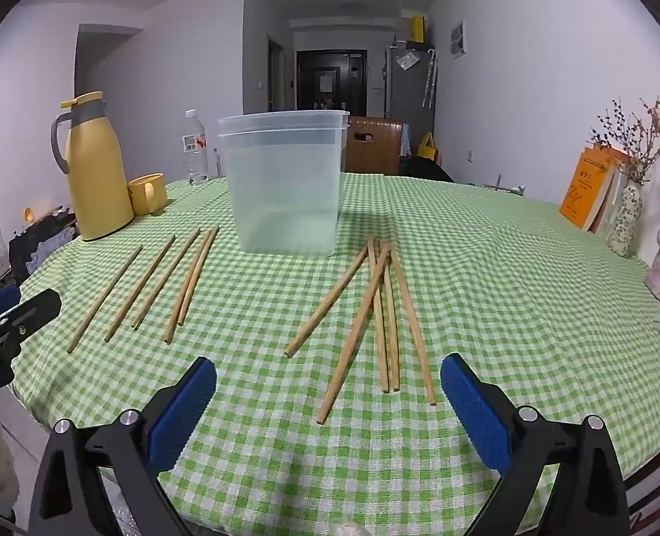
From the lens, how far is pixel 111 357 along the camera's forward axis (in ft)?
0.63

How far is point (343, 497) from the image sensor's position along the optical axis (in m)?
0.12

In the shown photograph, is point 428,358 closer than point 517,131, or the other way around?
point 428,358

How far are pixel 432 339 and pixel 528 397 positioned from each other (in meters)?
0.10

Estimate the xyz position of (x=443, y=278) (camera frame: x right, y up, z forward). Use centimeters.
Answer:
(13.4, -1.2, 30.9)

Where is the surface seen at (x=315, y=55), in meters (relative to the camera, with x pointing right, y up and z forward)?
(-0.235, 3.598, 3.696)

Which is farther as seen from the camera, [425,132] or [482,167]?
[425,132]

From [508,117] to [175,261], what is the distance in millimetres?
1626

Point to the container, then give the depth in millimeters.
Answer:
(285, 182), 303 millimeters

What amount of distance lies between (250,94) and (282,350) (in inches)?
121.62

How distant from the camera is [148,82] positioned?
85.21 inches

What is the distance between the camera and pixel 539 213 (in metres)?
0.57

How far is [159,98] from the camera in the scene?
2281 mm

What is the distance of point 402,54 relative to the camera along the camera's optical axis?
7.564ft

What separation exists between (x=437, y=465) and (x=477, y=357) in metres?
0.10

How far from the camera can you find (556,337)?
0.688 feet

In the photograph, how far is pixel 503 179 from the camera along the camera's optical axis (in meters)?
1.27

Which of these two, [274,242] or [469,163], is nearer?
[274,242]
